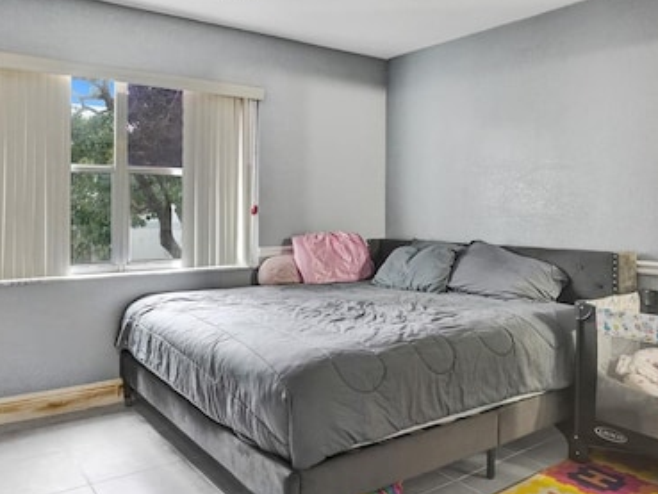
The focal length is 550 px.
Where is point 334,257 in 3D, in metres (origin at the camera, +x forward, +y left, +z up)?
(4.27, -0.04, -0.08)

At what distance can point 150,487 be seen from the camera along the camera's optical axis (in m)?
2.46

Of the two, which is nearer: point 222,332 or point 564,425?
point 222,332

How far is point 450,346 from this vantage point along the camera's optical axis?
7.88 feet

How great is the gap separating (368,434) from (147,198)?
7.88 feet

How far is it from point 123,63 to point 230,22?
32.1 inches

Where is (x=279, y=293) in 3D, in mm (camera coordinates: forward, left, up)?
(3529, 324, -292)

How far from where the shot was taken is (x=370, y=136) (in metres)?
4.81

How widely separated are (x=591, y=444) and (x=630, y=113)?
1.91 metres

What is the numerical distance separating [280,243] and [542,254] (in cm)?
187

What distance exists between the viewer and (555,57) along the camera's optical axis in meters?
3.68

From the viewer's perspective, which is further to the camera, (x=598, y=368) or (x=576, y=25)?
(x=576, y=25)

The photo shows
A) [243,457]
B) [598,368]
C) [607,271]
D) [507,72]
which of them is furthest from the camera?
[507,72]

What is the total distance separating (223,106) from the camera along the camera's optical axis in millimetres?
3907

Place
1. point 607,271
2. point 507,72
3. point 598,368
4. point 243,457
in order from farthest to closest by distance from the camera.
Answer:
point 507,72 > point 607,271 > point 598,368 > point 243,457

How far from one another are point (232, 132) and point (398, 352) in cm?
235

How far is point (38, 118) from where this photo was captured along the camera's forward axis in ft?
10.4

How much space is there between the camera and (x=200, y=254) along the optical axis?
3855mm

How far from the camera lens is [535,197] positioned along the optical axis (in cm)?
383

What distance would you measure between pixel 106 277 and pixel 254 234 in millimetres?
1109

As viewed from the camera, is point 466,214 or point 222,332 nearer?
point 222,332

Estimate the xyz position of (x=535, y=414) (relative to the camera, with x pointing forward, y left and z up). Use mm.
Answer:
(2761, -998, -808)

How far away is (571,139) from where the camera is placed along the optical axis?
3624 millimetres
